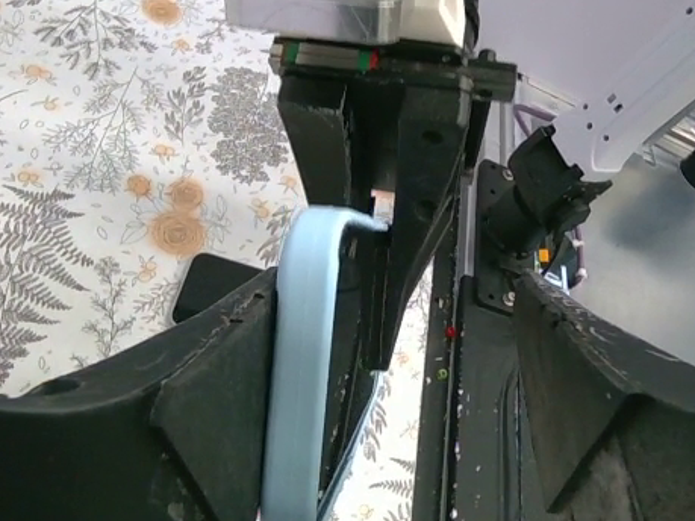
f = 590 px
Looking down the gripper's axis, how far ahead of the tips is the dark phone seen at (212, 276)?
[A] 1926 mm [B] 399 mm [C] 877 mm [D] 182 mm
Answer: D
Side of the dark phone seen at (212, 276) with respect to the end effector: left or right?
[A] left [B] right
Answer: A
